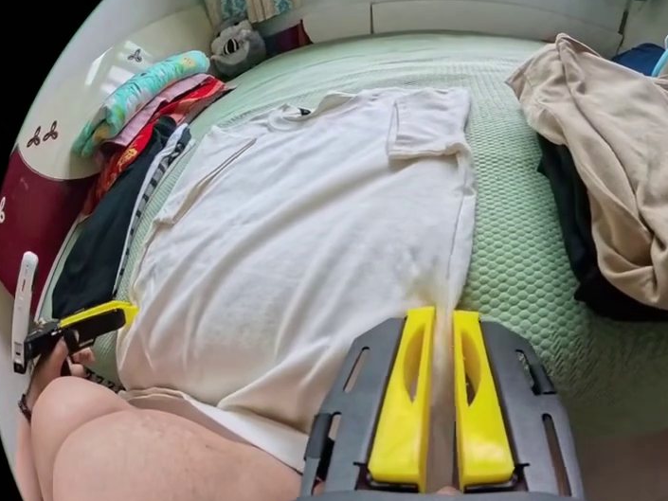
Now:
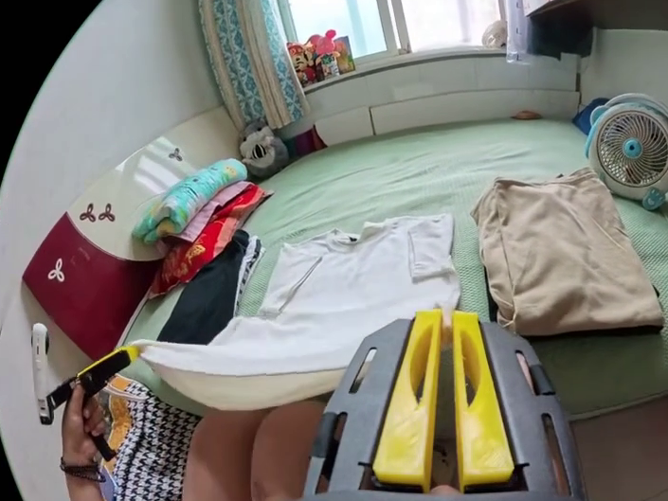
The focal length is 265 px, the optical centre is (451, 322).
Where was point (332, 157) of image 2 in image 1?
[315, 51]
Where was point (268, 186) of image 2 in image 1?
[233, 82]
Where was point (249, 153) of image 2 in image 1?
[220, 49]
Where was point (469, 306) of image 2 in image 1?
[495, 217]
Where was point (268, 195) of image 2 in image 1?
[228, 90]
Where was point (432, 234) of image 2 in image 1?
[434, 105]
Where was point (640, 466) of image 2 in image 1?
[642, 469]
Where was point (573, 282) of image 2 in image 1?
out of view
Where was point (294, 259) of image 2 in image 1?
[219, 144]
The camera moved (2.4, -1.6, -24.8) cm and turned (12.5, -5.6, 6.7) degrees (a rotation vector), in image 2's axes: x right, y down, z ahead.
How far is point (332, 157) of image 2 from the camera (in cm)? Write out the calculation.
In image 1: (315, 51)
Lens distortion: too large to triangulate
Estimated depth ≈ 126.7 cm
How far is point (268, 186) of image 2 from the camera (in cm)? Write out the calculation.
In image 1: (233, 82)
Lens distortion: too large to triangulate
Estimated depth ≈ 119.6 cm
